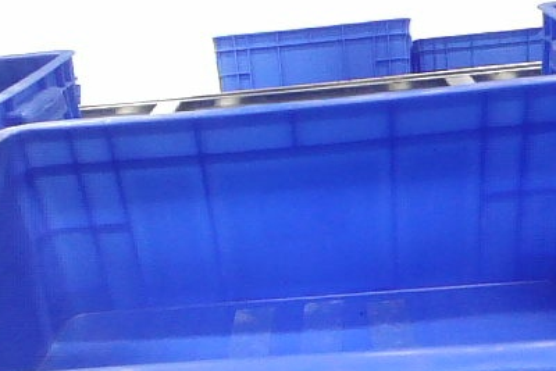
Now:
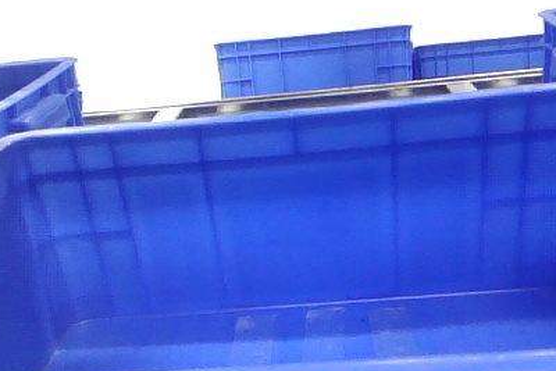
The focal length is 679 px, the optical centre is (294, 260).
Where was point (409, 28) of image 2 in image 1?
[408, 21]
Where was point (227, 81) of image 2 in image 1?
[225, 74]
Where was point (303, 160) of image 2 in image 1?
[302, 153]
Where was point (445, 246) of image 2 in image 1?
[444, 239]
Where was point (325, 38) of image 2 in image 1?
[324, 31]
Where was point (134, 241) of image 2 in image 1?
[132, 234]
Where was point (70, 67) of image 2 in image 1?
[67, 60]
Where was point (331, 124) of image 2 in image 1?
[329, 116]
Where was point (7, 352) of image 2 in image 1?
[5, 345]
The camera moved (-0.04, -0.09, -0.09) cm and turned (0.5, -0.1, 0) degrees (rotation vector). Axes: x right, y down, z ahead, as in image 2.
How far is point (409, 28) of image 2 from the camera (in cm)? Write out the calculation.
In image 1: (408, 21)
Lens distortion: small
Without the rotation = (408, 21) rotated by (-0.5, 0.1, 0) degrees = (409, 28)
Shift in x = 409 - 409 = 0 px, too small to triangulate
Depth by eye ≈ 141.3 cm
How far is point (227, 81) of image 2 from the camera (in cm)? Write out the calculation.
In image 1: (225, 74)
Lens distortion: small
Without the rotation = (225, 74) rotated by (-0.5, 0.1, 0) degrees = (226, 80)
Shift in x = 226 - 227 = -1 px, too small to triangulate
Depth by eye ≈ 144.0 cm
